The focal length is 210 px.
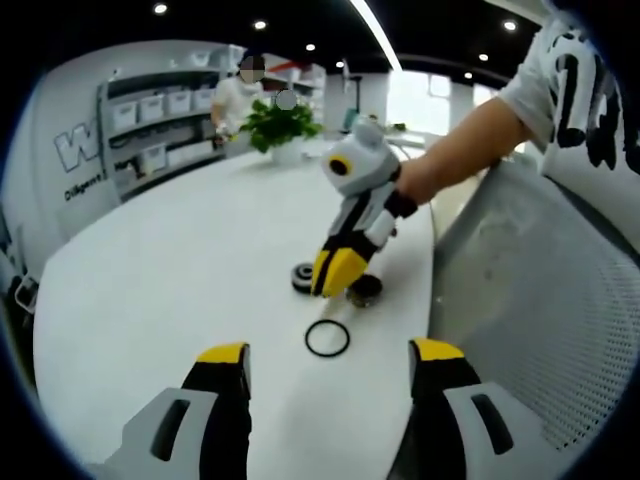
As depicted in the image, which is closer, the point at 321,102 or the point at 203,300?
the point at 203,300

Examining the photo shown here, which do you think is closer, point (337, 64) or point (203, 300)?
point (203, 300)

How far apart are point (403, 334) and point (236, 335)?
6.91 inches

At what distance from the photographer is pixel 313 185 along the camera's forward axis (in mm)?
604

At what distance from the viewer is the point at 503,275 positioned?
16.8cm

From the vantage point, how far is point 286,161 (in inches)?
33.86

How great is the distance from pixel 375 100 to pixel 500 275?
5.266 m

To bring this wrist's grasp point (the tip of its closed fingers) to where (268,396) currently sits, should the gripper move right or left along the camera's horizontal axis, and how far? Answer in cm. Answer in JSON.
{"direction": "left", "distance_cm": 5.3}

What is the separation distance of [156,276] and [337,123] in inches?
195.54

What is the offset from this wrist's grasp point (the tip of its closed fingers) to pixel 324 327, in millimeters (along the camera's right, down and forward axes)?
(-5, 27, 94)

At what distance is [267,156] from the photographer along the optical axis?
3.735 ft

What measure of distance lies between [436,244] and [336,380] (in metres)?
0.297

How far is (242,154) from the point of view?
1.311m

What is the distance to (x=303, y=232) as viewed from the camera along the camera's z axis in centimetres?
37.3

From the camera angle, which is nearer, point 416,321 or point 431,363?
point 431,363

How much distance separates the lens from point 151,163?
1.532 meters

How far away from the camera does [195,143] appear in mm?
2187

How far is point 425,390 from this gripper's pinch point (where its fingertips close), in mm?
65

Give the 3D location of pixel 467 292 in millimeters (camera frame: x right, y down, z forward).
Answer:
(184, 61, 228)

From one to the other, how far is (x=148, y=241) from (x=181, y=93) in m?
2.123

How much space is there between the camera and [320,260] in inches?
8.74

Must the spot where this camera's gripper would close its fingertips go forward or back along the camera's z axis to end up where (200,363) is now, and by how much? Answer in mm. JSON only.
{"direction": "back", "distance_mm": 42}

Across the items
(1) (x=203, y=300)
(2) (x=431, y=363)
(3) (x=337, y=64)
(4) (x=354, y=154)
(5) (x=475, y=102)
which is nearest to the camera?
(2) (x=431, y=363)

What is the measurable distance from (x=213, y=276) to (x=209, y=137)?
9.621 ft

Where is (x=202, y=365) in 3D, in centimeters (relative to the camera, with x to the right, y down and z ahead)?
(-5.6, 5.4, 7.3)

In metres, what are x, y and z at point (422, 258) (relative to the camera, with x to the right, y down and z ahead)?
(0.150, 0.020, 0.307)

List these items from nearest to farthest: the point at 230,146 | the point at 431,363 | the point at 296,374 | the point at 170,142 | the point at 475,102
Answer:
the point at 431,363 → the point at 296,374 → the point at 230,146 → the point at 170,142 → the point at 475,102
